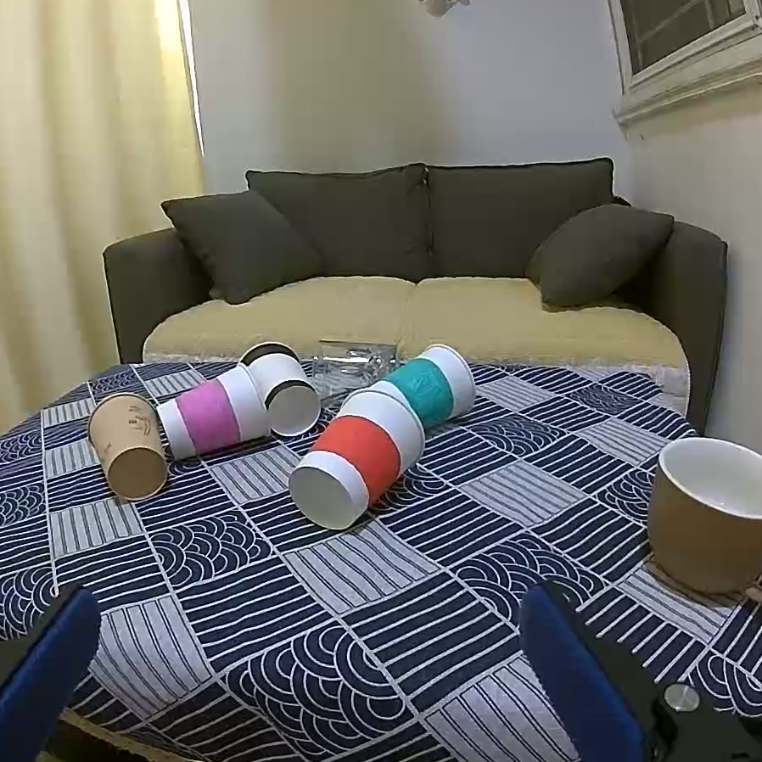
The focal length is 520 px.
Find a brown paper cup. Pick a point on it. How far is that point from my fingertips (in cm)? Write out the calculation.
Where the fingertips would meet: pixel (311, 587), depth ≈ 12.9 cm
Brown paper cup: pixel (130, 443), depth ≈ 40.1 cm
Forward = object depth − fingertip depth = 40.1 − 12.9 = 27.2 cm
Right of the fingertips ≈ -14.3 cm
Down from the fingertips ≈ -3.7 cm
Total distance = √(forward² + right² + down²) = √(27.2² + (-14.3)² + (-3.7)²) = 31.0 cm
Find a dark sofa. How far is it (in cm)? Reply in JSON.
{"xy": [423, 256], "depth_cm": 136.1}
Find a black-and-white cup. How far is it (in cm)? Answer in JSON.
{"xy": [287, 385], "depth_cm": 47.9}
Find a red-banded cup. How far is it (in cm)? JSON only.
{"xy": [359, 460], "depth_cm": 34.5}
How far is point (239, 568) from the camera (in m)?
0.328
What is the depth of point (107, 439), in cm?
41.4
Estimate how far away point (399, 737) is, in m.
0.226
